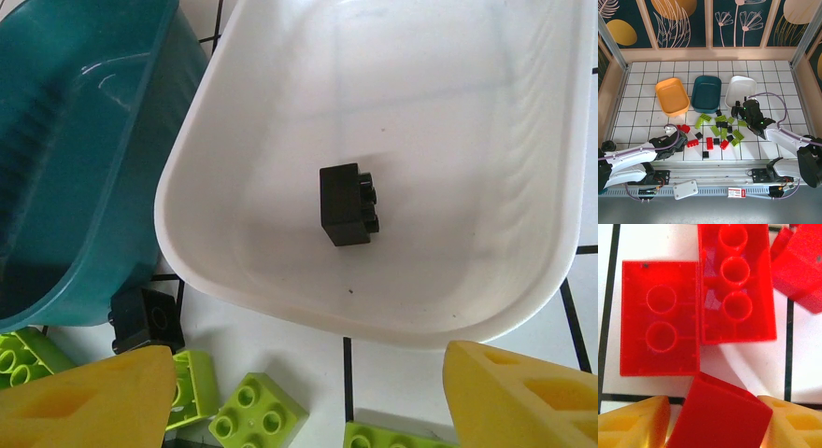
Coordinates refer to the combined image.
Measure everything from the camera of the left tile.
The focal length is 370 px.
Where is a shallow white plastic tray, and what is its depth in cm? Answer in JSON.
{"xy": [486, 140], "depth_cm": 19.8}
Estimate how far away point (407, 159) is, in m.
0.207
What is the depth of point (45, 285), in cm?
24.9
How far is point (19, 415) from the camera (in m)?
0.061
